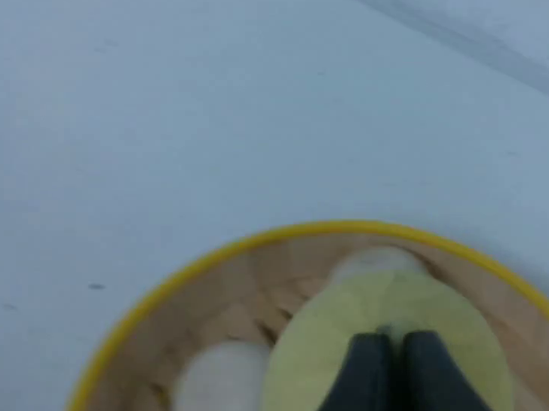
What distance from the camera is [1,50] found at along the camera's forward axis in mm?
576

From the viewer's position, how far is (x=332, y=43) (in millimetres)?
553

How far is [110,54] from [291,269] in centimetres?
29.6

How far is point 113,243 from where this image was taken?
42.3 cm

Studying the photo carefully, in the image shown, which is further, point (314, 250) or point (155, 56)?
point (155, 56)

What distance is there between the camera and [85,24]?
59.5 centimetres

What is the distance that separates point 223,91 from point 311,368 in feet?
1.360

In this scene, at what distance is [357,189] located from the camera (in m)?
0.435

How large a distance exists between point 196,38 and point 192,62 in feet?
0.113

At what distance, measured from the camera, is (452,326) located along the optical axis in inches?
4.95

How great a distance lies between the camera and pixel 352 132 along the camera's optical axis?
47.4cm

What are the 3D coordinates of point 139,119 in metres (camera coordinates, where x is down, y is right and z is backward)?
(-0.061, -0.094, -0.503)

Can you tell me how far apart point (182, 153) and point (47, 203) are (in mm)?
89

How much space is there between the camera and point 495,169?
0.437 metres

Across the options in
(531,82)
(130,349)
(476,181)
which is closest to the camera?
(130,349)

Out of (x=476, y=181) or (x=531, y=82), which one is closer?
(x=476, y=181)

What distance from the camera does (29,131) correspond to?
0.503 m

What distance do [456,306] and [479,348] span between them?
11 millimetres

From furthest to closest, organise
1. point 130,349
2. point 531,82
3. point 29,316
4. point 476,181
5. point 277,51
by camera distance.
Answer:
point 277,51
point 531,82
point 476,181
point 29,316
point 130,349

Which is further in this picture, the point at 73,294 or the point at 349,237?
the point at 73,294

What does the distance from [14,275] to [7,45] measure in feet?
0.804

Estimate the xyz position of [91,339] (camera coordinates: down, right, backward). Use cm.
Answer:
(7.1, -9.5, -37.9)

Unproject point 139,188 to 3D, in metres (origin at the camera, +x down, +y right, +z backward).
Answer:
(-0.011, -0.085, -0.454)
